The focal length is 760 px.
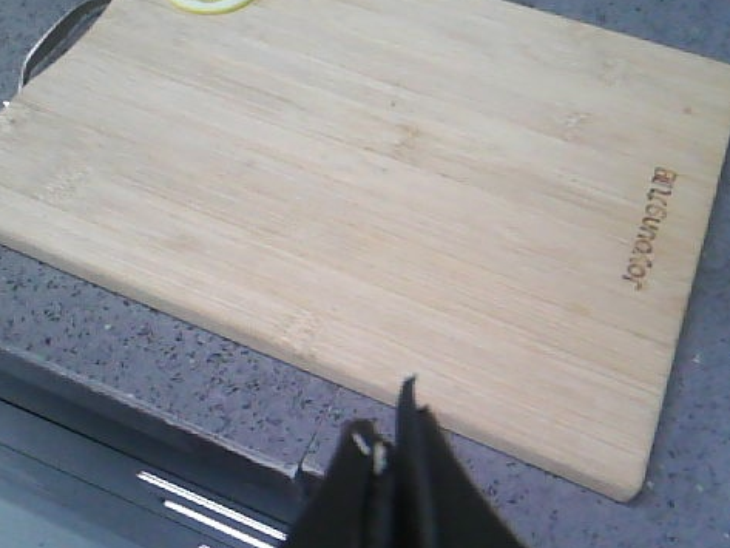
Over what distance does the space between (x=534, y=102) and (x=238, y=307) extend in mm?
181

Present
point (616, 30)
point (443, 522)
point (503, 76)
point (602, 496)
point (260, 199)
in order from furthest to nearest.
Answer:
1. point (616, 30)
2. point (503, 76)
3. point (260, 199)
4. point (602, 496)
5. point (443, 522)

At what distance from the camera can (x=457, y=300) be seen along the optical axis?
320mm

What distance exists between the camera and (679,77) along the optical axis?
38.9 centimetres

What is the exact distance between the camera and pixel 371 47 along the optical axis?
40.0 cm

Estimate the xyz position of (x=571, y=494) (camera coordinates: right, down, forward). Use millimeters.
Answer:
(80, 85, 295)

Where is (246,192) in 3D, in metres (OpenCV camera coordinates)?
(-0.055, -0.038, 0.349)

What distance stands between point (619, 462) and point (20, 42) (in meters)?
0.372

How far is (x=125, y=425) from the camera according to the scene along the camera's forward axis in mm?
345

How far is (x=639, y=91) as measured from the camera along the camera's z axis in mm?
384

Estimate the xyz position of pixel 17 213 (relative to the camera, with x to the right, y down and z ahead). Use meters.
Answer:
(-0.155, -0.027, 0.343)

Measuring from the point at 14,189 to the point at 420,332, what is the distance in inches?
7.72

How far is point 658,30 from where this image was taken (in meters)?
0.434

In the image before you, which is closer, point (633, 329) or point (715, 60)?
point (633, 329)

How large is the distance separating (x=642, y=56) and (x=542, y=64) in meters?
0.053

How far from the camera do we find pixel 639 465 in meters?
0.287

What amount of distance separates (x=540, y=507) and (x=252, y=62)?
0.256 meters

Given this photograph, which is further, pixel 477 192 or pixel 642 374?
pixel 477 192

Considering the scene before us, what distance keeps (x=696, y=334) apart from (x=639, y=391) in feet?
0.171

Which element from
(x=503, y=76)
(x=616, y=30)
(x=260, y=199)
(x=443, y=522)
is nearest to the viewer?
(x=443, y=522)

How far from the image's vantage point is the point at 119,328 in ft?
1.087

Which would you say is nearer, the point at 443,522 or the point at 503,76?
the point at 443,522

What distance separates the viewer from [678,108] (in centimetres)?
37.8
